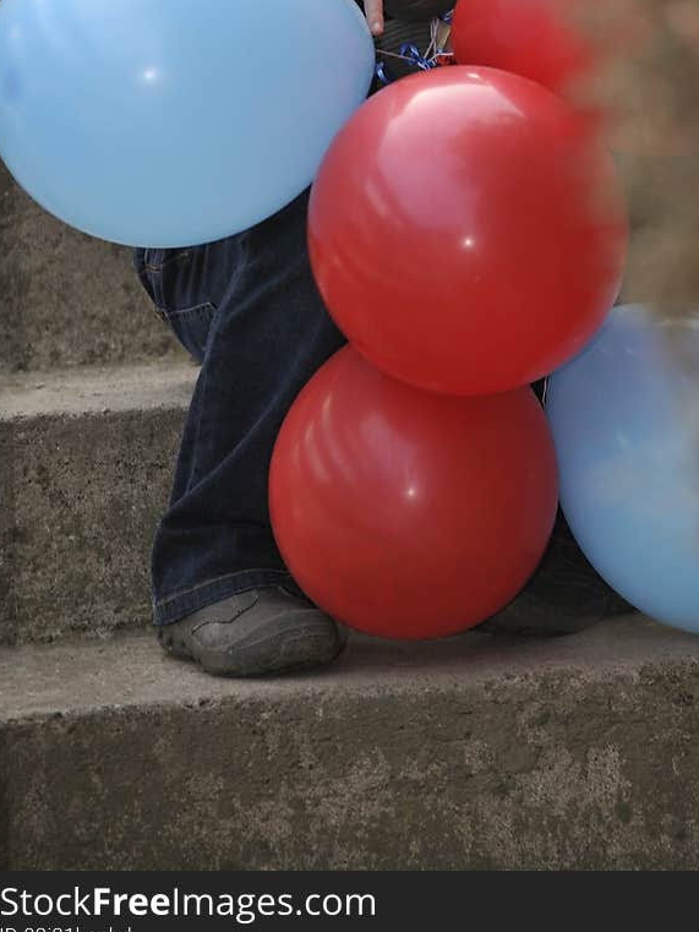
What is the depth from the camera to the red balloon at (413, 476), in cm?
246.9
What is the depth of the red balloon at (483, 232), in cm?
240.6
